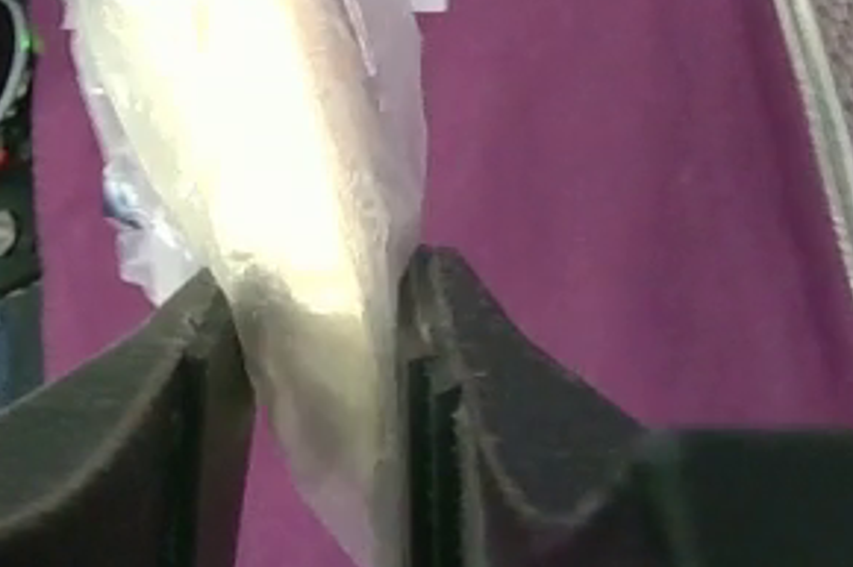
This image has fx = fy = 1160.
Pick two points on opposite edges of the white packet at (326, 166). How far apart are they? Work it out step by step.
True size ~ 3.2 cm
Edge pixels: (157, 215), (425, 138)
Apparent size = sqrt((425 - 157)**2 + (215 - 138)**2) = 279 px
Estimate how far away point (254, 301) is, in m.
0.125
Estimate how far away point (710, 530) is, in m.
0.033
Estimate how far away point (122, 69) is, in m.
0.126
